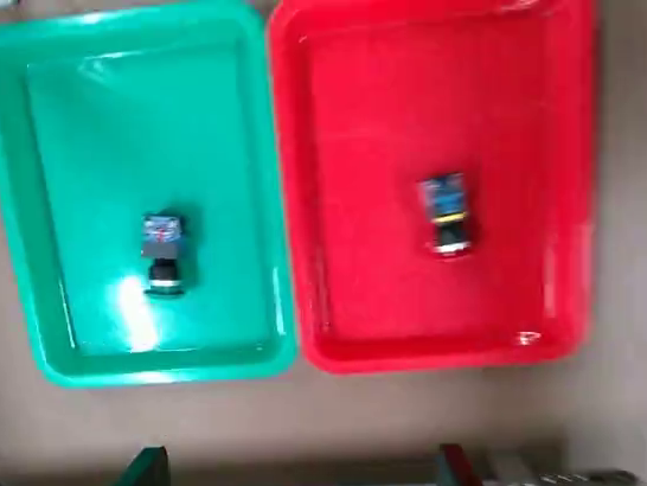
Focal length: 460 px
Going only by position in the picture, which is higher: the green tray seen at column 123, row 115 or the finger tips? the green tray seen at column 123, row 115
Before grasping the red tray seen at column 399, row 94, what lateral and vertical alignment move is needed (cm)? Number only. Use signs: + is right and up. [6.8, 19.5]
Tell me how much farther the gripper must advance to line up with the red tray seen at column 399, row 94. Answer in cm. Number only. 27.5
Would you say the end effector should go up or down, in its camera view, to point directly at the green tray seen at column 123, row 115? up
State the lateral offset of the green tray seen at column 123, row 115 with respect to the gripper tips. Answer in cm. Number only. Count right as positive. -18.7
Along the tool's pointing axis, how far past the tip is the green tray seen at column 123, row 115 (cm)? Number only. 29.2
